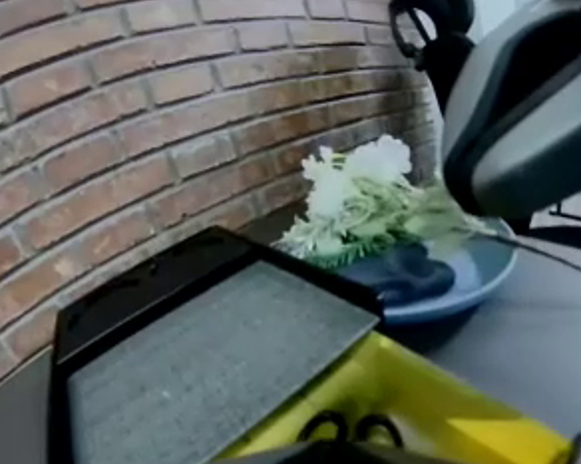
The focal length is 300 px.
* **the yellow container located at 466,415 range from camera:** 0.130 meters.
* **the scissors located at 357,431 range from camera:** 0.157 meters.
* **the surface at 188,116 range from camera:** 0.487 meters.
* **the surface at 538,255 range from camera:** 0.271 meters.
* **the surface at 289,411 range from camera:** 0.182 meters.
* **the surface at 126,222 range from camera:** 0.447 meters.
